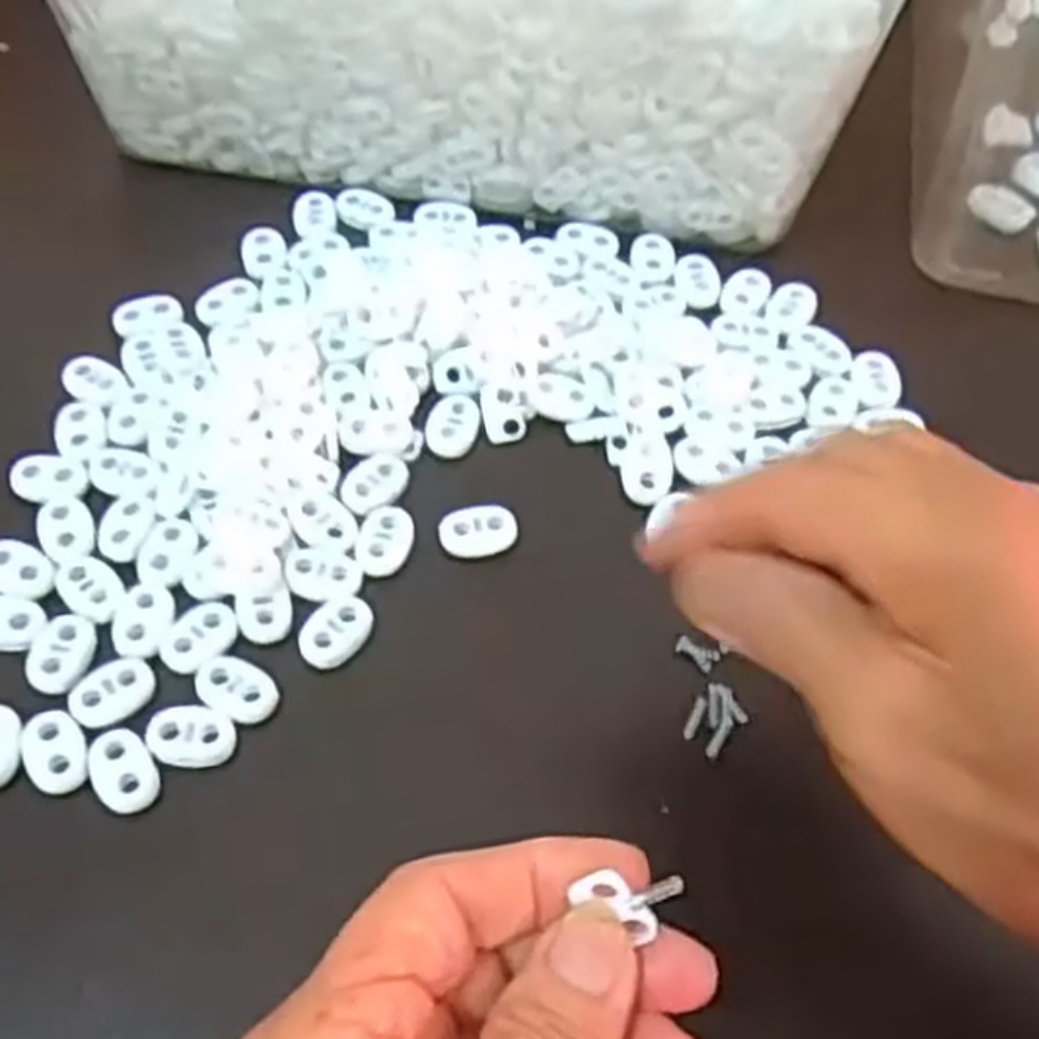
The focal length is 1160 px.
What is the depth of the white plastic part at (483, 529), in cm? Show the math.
Opposite edges: (437, 532), (519, 532)
Physical size: about 2.4 cm
Size in the image = 519 - 437 = 82 px
Distance = focal length * physical size / size in the image = 1160 * 2.4 / 82 = 34.0 cm
